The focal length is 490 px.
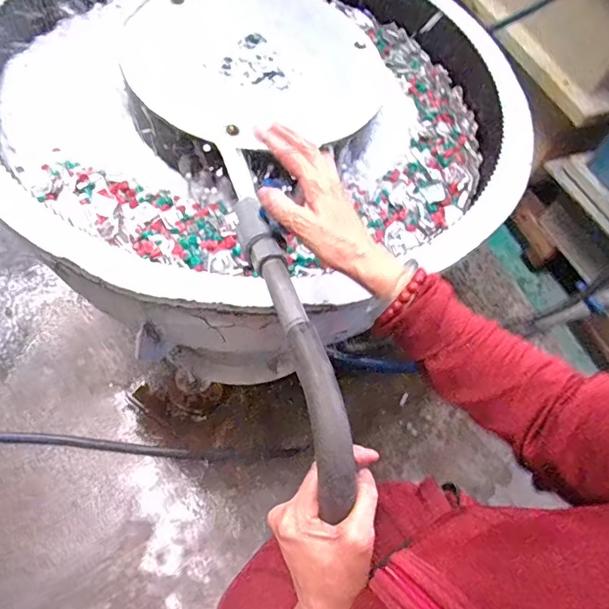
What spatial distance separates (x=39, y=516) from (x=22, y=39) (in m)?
1.06

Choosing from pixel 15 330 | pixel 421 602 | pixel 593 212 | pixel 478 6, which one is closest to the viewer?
pixel 421 602

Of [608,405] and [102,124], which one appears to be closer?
[608,405]

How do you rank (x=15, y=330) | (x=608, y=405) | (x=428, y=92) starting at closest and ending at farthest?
(x=608, y=405) < (x=428, y=92) < (x=15, y=330)

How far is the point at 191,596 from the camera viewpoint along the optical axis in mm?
1184

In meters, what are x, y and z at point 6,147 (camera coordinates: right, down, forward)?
(-0.491, -0.259, 0.810)

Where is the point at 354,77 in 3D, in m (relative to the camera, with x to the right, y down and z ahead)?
(0.089, -0.404, 0.873)

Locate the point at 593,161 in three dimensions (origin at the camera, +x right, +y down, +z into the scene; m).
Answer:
(0.962, -0.475, 1.636)

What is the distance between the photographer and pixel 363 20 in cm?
113.2

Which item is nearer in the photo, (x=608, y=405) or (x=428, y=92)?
(x=608, y=405)

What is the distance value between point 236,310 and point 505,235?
173.4 centimetres

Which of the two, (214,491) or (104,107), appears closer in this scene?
(104,107)

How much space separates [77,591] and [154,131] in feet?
3.50

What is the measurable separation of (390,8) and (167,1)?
1.701 ft

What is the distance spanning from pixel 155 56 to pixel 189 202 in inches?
9.65

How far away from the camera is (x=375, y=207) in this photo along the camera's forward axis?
0.84m

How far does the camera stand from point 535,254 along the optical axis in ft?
6.49

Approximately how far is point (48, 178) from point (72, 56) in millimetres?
328

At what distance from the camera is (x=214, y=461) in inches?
52.87

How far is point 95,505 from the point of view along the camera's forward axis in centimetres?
124.3

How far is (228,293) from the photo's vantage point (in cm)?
62.5

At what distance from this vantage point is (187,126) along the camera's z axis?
2.437ft

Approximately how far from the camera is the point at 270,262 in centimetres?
42.7
